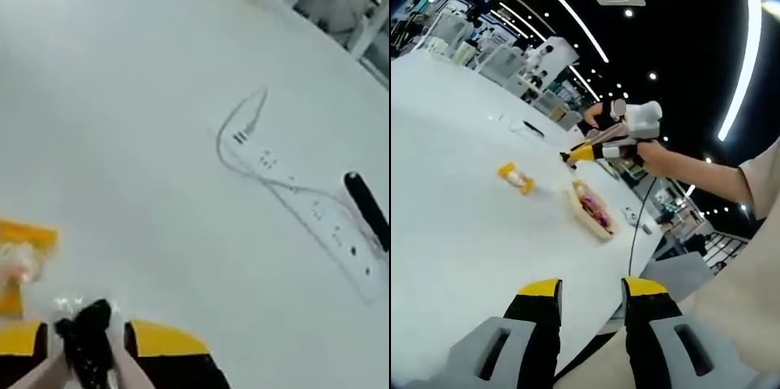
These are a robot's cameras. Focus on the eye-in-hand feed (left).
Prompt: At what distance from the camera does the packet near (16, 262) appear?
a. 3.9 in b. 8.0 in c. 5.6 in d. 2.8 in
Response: b

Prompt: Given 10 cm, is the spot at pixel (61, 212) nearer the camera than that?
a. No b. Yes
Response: a

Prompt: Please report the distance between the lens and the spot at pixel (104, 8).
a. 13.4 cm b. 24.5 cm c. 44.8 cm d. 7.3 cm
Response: c

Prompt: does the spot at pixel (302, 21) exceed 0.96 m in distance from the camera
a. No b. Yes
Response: a

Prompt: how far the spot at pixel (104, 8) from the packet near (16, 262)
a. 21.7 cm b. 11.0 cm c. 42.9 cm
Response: c

